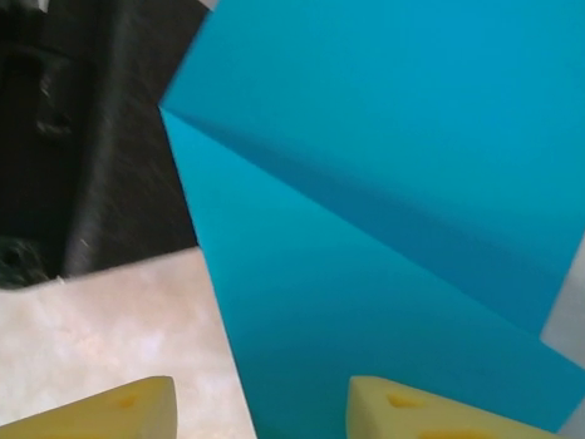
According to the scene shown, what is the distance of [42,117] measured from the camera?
0.08 meters

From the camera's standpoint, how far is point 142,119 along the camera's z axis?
0.272ft

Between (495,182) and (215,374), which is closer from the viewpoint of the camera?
(495,182)

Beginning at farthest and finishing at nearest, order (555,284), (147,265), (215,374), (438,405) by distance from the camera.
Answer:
(147,265), (215,374), (555,284), (438,405)

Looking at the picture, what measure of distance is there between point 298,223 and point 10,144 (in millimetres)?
51

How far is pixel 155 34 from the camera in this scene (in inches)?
3.31

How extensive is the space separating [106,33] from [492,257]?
0.10 meters

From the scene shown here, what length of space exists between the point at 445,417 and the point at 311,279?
1.27 inches

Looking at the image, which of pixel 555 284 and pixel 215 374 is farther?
pixel 215 374

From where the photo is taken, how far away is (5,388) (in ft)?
0.58

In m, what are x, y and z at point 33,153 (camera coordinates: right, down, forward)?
(-0.044, -0.011, 0.080)

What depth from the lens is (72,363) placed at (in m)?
0.17

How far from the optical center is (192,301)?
155mm

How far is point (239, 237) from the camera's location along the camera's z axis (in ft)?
0.29

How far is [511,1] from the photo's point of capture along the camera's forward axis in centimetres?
12.4

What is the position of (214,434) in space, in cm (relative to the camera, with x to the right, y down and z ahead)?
(-2.3, 6.2, 14.0)

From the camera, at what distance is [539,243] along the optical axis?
0.12 metres

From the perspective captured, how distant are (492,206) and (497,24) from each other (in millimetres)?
45

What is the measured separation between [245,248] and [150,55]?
3.8cm

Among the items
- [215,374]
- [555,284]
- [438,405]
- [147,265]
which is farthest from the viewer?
[147,265]

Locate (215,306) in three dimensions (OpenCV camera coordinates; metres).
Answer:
(-0.024, 0.027, 0.151)

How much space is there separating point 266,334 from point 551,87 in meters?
0.09

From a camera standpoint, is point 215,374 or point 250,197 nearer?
point 250,197
